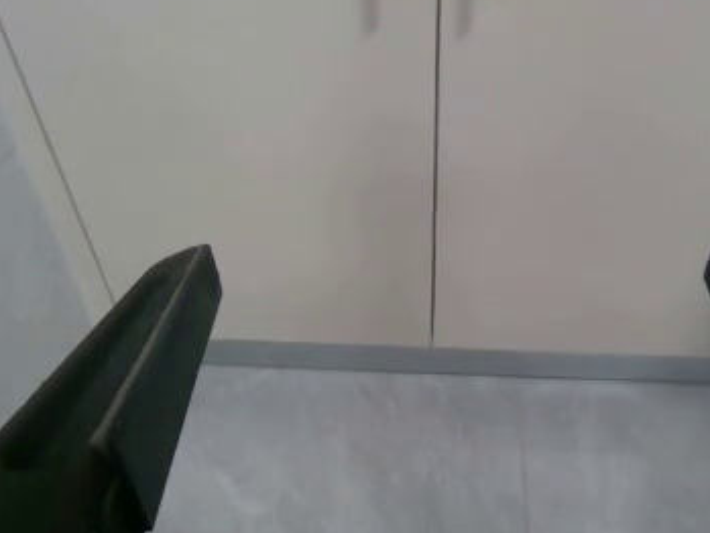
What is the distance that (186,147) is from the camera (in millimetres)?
729

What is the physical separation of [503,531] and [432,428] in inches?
7.10

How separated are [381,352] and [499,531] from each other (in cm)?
31.1

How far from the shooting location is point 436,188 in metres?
0.73

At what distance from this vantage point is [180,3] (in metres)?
0.63

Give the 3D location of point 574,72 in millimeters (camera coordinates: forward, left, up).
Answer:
(621, -211, 185)

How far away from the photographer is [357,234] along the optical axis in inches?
30.87

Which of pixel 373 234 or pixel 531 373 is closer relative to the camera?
pixel 373 234

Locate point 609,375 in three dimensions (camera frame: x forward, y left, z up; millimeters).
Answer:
(972, -390, -166)

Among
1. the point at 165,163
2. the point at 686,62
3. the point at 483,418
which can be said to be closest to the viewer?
the point at 686,62

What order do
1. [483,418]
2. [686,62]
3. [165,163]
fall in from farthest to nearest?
[483,418] → [165,163] → [686,62]

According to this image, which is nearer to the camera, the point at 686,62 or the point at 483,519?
the point at 686,62

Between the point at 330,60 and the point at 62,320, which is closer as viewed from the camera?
the point at 330,60

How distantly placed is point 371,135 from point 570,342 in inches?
15.66

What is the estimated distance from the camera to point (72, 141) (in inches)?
29.11

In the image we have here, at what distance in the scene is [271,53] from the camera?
2.132ft

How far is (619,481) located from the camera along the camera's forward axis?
0.85 metres

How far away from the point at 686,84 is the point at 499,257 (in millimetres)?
277

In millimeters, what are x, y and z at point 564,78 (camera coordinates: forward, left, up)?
(627, -203, 181)

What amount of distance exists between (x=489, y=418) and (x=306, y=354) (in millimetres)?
291

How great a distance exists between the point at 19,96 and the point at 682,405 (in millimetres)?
927

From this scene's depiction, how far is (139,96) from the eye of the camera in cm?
69.6

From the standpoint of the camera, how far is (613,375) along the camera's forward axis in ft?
3.19
